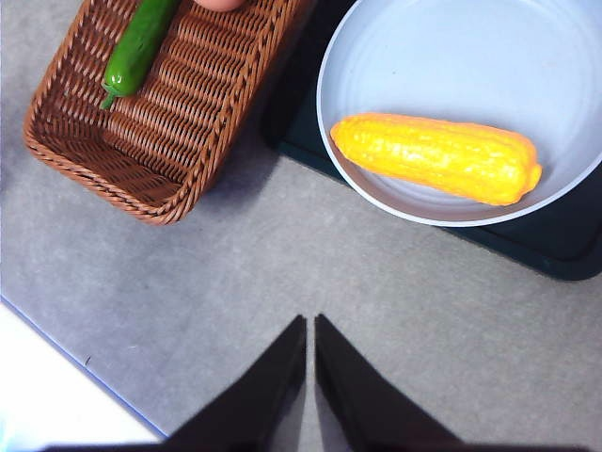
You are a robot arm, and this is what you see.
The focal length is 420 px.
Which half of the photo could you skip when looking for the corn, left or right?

Left

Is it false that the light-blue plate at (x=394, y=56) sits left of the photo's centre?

Yes

